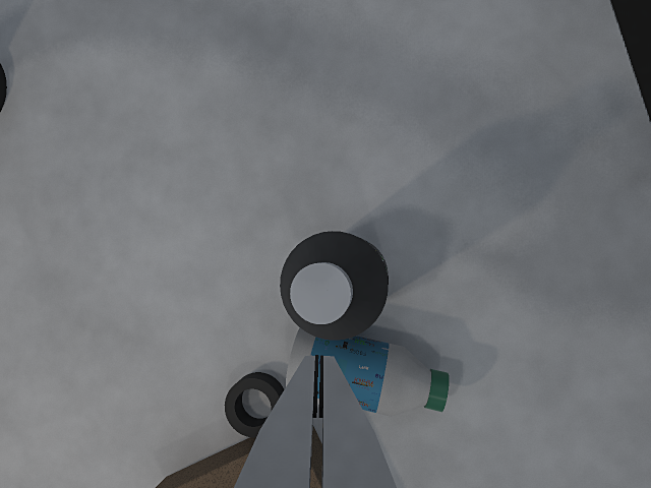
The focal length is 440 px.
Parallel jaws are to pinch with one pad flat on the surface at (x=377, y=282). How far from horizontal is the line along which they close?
31 degrees
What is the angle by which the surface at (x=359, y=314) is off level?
59 degrees
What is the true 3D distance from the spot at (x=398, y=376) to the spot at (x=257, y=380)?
12.2 centimetres
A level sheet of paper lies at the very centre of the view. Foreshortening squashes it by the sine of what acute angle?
82 degrees
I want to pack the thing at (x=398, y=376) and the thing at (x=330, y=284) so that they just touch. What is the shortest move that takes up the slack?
1.2 centimetres
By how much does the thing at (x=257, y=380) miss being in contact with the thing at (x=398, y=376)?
1.4 centimetres
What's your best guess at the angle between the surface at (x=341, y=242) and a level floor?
59 degrees
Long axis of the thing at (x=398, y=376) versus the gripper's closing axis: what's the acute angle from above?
10 degrees
